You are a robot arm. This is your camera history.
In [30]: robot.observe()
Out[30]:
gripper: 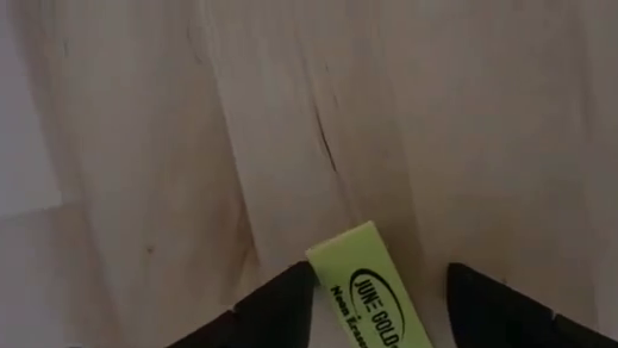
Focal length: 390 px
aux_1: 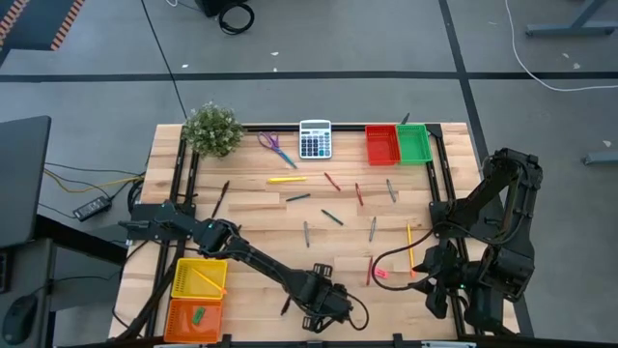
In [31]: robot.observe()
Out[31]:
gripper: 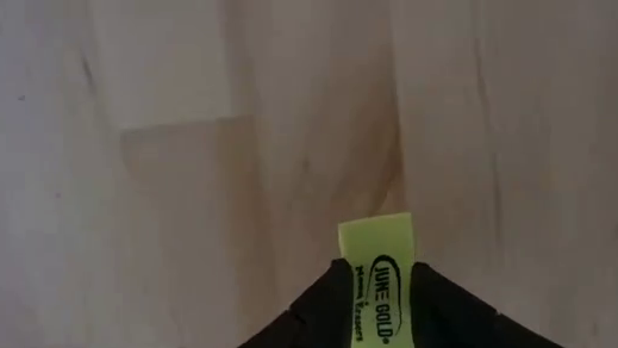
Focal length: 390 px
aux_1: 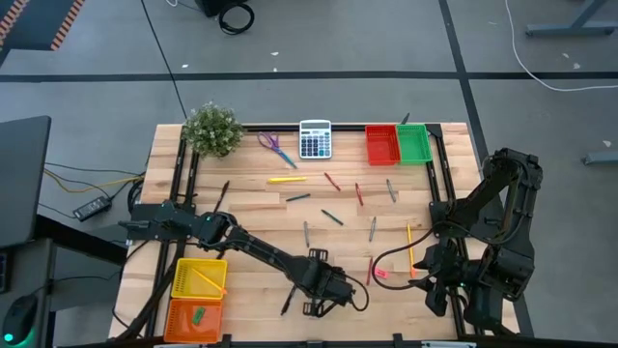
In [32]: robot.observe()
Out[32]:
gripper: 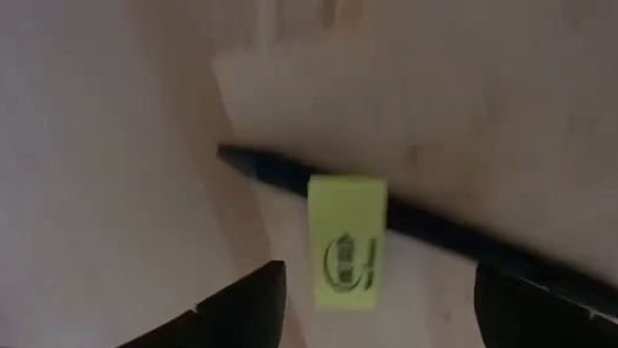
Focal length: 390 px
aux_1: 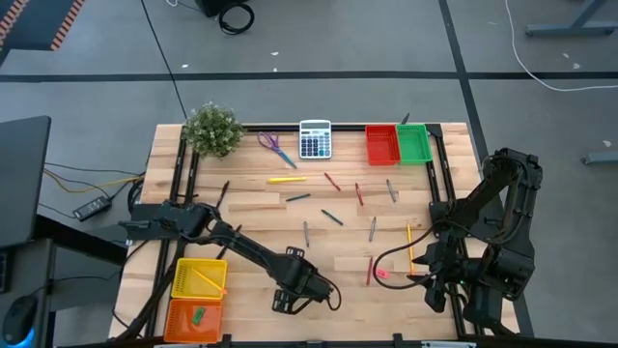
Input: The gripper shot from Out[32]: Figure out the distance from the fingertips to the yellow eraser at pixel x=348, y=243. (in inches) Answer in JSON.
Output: {"estimate_in": 0.7}
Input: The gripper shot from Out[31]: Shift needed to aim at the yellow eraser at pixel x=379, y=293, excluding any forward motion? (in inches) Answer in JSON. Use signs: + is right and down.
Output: {"right_in": -0.1, "down_in": 0.0}
